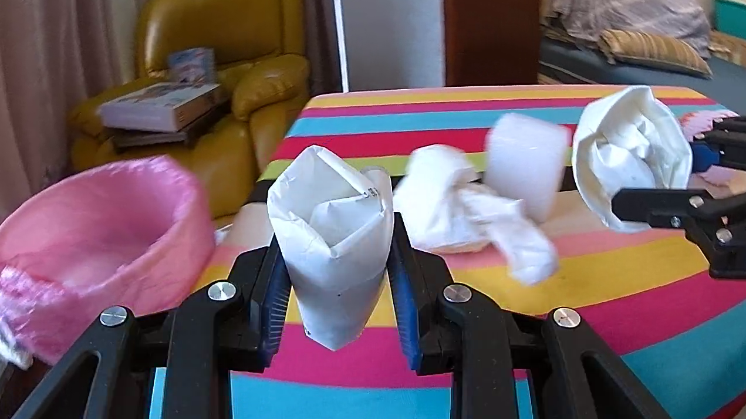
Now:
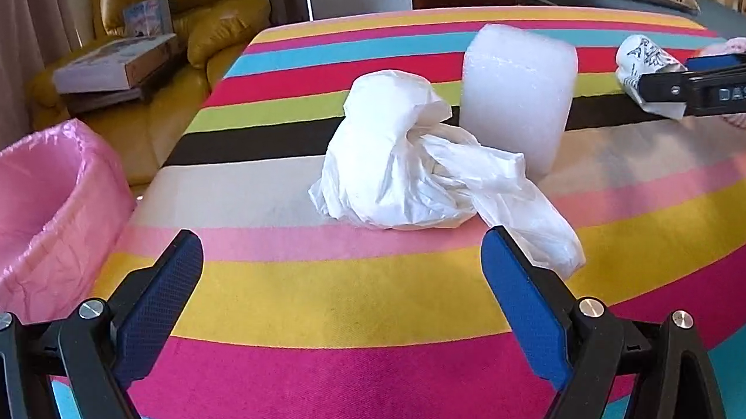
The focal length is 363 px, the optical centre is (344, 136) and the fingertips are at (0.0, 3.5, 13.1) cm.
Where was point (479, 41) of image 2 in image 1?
[499, 127]
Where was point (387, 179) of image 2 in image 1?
[435, 216]
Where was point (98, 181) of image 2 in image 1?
[200, 209]
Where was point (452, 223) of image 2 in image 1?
[476, 247]
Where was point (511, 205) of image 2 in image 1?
[511, 233]
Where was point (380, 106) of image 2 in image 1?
[433, 170]
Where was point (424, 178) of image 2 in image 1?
[459, 216]
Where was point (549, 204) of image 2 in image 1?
[536, 233]
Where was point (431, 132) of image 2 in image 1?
[466, 188]
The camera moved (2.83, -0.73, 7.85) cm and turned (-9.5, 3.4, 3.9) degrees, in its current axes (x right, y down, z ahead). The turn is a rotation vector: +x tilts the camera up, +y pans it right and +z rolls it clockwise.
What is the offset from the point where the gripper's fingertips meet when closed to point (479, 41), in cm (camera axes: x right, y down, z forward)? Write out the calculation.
Same point in image 1: (499, 127)
Lens distortion: too large to triangulate
Depth by eye: about 17.8 cm
Right of the camera: about 7.1 cm
Down from the camera: about -5.0 cm
Offset = (right, down, depth) - fingertips = (7.1, -5.0, 17.8) - (0.0, 3.5, 13.1) = (7.1, -8.5, 4.7) cm
Between the fingers? no
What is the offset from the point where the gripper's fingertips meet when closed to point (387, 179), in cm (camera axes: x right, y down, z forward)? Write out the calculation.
Same point in image 1: (435, 216)
Lens distortion: too large to triangulate
Depth by eye: about 13.6 cm
Right of the camera = (x - centre x) * depth / focal length = (387 - 344) * 13.6 / 363 = 1.6 cm
Down from the camera = (y - centre y) * depth / focal length = (179 - 136) * 13.6 / 363 = 1.6 cm
Offset = (right, down, depth) - fingertips = (1.6, 1.6, 13.6) - (0.0, 3.5, 13.1) = (1.6, -1.9, 0.5) cm
Between the fingers? maybe
